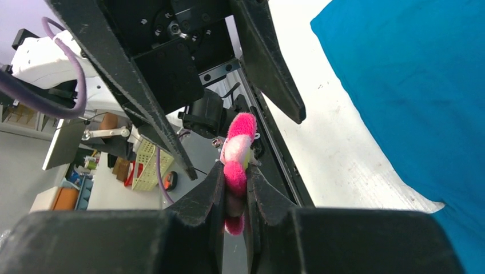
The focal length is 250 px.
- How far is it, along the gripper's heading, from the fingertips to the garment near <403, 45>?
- 19.8cm
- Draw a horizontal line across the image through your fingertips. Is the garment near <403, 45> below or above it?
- above
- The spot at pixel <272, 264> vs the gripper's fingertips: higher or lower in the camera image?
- lower
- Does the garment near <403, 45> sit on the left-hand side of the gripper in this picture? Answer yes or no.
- no
